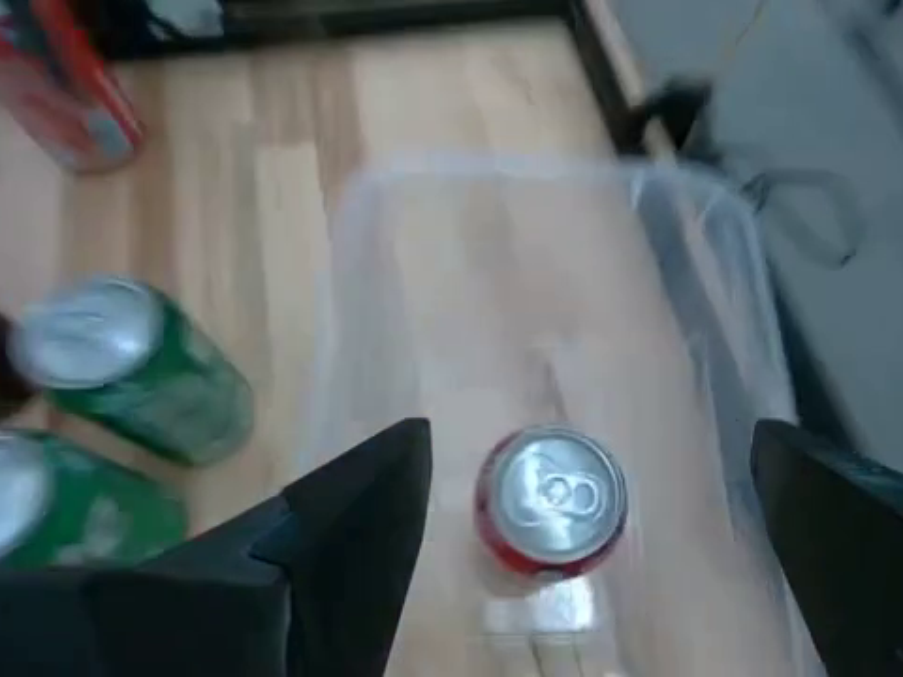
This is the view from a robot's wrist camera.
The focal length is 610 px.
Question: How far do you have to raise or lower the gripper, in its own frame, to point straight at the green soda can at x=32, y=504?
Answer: Go 3.3 in down.

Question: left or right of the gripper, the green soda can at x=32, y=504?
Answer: Should be left.

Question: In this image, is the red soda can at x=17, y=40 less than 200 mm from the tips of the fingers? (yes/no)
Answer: no

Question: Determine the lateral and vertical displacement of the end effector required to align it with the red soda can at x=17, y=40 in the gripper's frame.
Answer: It's 12.0 in left and 3.7 in up.

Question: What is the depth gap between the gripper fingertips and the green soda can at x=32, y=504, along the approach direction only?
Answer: Roughly 3.8 in ahead of the tips.

